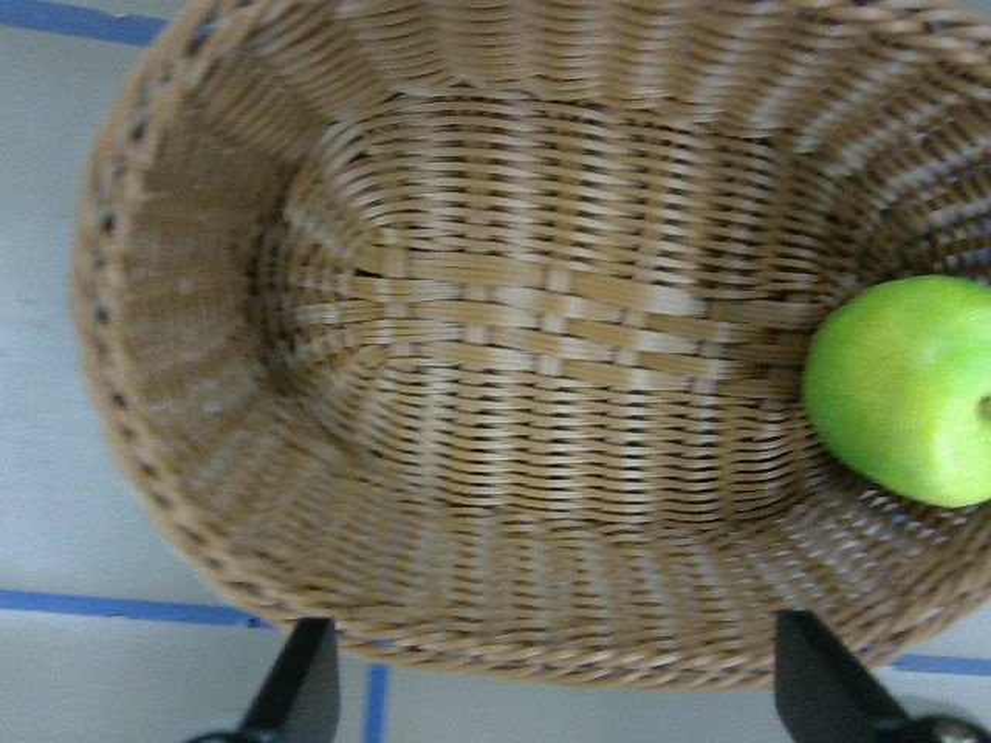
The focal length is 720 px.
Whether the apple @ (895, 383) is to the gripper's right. yes
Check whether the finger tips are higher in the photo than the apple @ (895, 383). no
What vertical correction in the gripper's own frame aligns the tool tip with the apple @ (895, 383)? up: 0.05 metres
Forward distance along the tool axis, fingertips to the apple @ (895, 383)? 0.09 metres
